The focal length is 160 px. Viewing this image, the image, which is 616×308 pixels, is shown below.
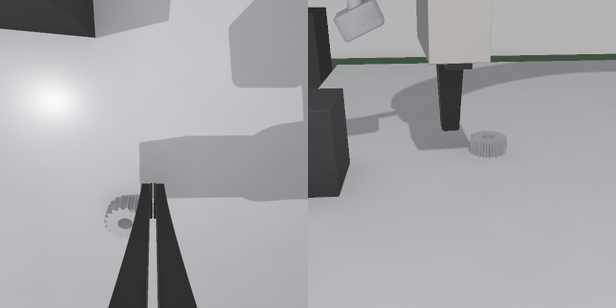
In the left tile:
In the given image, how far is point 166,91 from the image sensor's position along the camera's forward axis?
11.0cm

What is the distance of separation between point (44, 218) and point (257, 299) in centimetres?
30.6

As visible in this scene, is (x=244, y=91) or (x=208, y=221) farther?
(x=208, y=221)

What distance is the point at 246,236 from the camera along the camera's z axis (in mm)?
174

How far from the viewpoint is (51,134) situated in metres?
0.12

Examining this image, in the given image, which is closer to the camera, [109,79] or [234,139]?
[109,79]

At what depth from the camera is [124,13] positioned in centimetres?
9.3

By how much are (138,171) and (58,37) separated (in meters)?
0.10

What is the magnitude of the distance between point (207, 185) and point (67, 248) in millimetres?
165

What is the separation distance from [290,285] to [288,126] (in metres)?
0.24

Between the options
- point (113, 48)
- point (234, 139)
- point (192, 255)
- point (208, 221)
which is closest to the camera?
point (113, 48)

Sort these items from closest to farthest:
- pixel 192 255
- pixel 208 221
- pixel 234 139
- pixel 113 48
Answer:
pixel 113 48, pixel 234 139, pixel 208 221, pixel 192 255

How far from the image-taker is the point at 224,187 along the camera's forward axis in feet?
0.48

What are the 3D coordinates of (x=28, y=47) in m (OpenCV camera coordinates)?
(-0.077, -0.066, 0.098)

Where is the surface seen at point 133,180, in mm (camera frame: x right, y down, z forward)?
(-18, 23, 140)

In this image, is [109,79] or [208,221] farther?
[208,221]

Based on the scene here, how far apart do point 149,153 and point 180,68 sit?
2.56 inches

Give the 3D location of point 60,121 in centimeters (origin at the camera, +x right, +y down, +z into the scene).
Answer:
(-6.9, -2.4, 11.7)

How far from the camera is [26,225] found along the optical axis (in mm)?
158

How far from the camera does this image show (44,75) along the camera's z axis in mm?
105

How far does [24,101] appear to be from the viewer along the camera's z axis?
11.1 centimetres

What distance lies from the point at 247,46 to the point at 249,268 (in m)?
0.24

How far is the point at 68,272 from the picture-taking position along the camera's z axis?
19.1 centimetres
